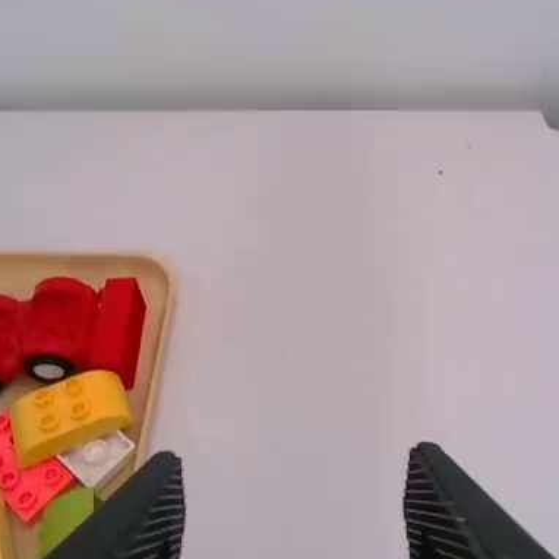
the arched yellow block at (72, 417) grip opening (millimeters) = 35
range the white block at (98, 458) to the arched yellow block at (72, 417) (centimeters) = 2.8
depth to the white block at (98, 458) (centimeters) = 30.9
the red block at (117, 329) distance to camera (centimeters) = 34.3
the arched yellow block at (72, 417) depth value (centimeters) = 30.1
